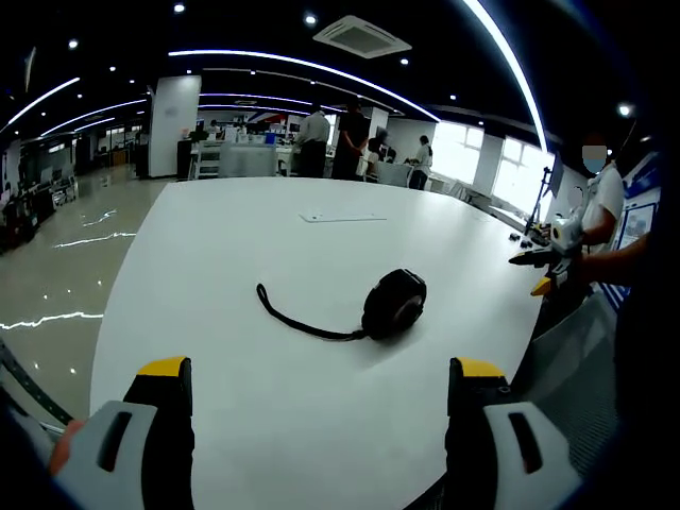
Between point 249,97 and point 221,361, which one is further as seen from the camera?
point 249,97

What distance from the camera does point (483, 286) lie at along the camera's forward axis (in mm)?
458

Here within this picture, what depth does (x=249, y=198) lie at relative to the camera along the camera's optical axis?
0.711m

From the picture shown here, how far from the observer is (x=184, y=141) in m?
3.549

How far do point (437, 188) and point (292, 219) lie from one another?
5871 millimetres

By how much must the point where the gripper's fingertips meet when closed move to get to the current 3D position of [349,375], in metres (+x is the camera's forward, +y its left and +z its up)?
(0.110, -0.017, -0.072)

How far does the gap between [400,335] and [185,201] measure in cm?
72.9

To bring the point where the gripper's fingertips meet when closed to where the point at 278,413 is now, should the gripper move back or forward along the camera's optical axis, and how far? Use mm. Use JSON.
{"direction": "forward", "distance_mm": 56}

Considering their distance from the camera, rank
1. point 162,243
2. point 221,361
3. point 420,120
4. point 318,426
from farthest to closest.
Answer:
point 420,120
point 162,243
point 221,361
point 318,426

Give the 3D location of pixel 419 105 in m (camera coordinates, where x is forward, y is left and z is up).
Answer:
(4.617, -2.353, 4.085)

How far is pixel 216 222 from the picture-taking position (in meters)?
0.505

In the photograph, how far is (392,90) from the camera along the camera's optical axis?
4.099 metres

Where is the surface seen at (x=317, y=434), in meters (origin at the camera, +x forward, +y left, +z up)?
(0.160, 0.013, -0.162)

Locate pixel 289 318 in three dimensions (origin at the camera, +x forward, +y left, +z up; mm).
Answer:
(288, 55, -79)

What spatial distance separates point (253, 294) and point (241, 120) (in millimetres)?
7088

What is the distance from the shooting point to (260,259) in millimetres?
398

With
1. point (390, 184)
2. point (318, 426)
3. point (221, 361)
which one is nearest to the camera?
point (318, 426)

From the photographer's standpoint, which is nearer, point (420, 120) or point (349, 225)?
point (349, 225)

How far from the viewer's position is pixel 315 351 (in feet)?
0.819

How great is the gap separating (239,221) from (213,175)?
2.611 meters

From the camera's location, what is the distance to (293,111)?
5640 mm

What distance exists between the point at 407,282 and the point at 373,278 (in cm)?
14.7

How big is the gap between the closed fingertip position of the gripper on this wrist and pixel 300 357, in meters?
0.139

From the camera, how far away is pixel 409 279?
10.33 inches

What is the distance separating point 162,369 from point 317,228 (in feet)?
1.673

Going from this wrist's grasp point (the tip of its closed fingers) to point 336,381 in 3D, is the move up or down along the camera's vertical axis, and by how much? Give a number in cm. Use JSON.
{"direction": "down", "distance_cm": 7.4}

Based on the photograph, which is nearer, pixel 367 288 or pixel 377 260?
pixel 367 288
